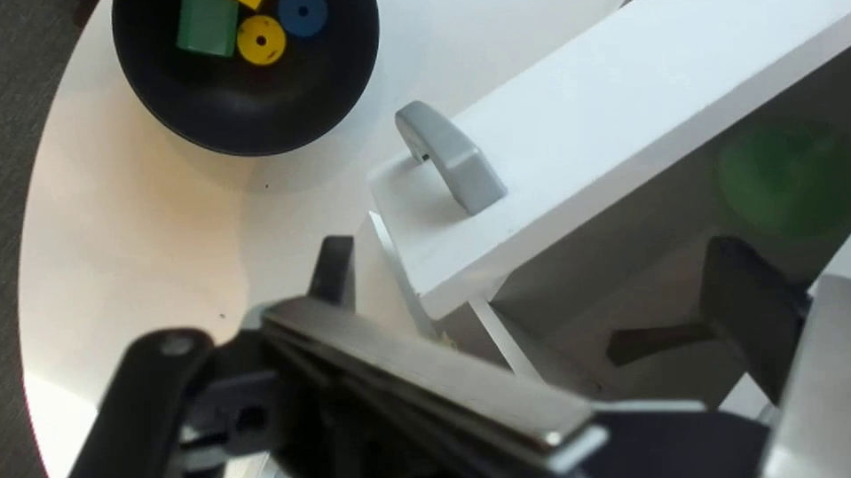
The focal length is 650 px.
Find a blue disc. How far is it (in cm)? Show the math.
Location: (314, 19)
Opposite edges: (277, 11), (327, 11)
Span in pixels = 327 - 277 = 50 px
Physical span ≈ 3.6 cm
Depth = focal length · physical span / span in pixels = 650 · 3.6 / 50 = 46.8 cm
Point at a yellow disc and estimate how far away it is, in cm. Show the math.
Location: (271, 50)
Opposite edges: (261, 15), (261, 66)
Span in pixels = 66 - 15 = 51 px
Physical span ≈ 3.6 cm
Depth = focal length · physical span / span in pixels = 650 · 3.6 / 51 = 45.9 cm
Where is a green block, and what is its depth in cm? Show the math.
Location: (206, 24)
Opposite edges: (178, 21), (236, 28)
Span in pixels = √((236 - 178)² + (28 - 21)²) = 58 px
Physical span ≈ 3.8 cm
Depth = focal length · physical span / span in pixels = 650 · 3.8 / 58 = 42.6 cm
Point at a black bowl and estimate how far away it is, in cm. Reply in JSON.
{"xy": [246, 103], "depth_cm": 47.6}
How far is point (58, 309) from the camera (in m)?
0.506
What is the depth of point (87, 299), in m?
0.508
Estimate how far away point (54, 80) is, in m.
1.130
